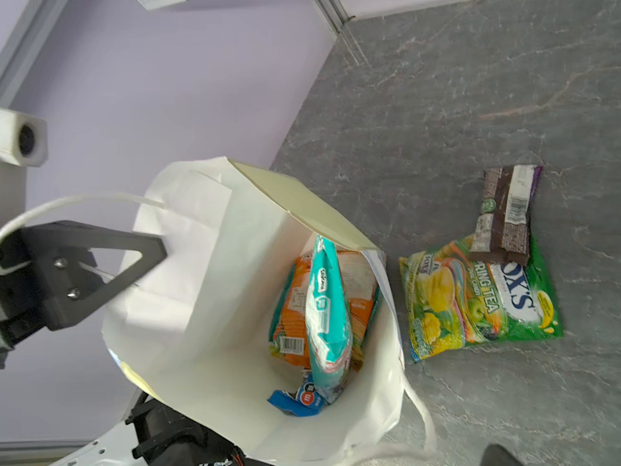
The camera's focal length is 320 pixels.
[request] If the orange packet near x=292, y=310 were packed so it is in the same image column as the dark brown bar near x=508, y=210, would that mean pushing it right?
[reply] yes
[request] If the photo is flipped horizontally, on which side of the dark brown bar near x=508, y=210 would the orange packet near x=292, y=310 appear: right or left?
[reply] right
